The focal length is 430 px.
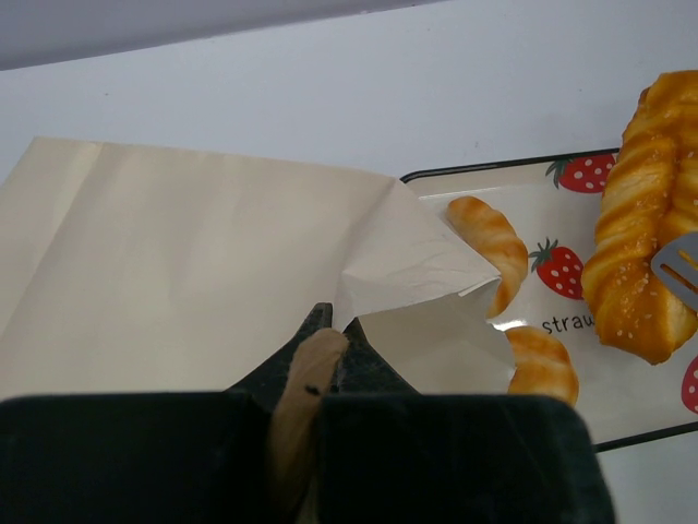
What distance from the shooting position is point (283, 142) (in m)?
0.417

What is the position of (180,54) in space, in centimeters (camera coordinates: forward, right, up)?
(44.2, -17.9, 22.3)

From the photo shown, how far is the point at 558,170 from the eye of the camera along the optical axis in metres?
0.424

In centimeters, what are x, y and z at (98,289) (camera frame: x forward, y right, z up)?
(34.0, -20.4, -1.7)

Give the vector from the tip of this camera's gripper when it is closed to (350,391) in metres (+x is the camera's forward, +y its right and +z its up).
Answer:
(-0.071, 0.006, -0.006)

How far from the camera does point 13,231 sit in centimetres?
35.2

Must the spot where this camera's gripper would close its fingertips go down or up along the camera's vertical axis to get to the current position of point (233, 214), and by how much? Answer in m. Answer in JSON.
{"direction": "up", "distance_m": 0.064}

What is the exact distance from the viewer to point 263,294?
35.7cm

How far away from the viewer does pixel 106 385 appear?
31.1cm

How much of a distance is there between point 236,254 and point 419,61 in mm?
291

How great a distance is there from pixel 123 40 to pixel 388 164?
1.008 feet

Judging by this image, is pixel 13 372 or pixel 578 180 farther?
pixel 578 180

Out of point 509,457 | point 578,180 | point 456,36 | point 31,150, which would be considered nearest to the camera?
point 509,457

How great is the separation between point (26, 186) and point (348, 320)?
1.280 feet

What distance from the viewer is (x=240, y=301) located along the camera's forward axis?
1.156ft

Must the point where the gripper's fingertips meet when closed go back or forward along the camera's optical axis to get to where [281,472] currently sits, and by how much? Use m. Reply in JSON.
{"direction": "back", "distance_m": 0.093}

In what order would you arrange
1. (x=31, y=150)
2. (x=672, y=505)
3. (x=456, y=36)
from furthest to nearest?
(x=456, y=36)
(x=31, y=150)
(x=672, y=505)

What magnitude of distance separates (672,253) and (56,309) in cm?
45.8

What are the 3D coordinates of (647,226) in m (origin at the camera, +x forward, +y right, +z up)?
(0.317, 0.221, 0.031)

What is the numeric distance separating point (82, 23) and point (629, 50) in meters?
0.591

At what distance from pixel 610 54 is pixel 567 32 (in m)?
0.054

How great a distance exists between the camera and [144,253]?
1.181ft

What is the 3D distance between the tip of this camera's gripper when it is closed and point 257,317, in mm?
214

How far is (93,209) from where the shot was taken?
14.65 inches

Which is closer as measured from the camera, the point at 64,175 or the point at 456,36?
the point at 64,175

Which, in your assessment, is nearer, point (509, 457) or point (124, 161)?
point (509, 457)

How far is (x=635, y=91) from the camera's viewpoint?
47.1cm
